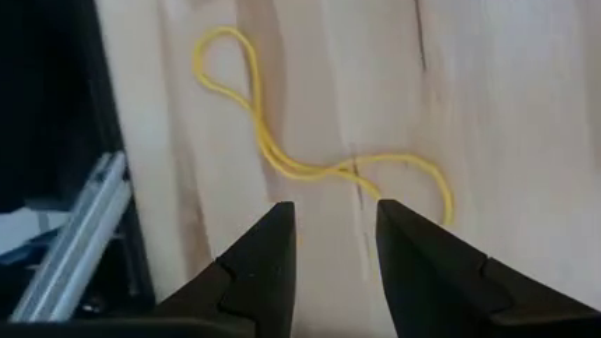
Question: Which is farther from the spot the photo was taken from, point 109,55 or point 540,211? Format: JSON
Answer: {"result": "point 109,55"}

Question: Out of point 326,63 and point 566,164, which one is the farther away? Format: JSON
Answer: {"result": "point 326,63"}

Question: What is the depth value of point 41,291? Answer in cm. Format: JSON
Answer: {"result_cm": 23.3}

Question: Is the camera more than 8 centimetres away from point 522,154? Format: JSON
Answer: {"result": true}

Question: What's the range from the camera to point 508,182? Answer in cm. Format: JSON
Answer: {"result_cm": 16.4}

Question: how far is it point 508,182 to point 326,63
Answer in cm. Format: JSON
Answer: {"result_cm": 8.5}

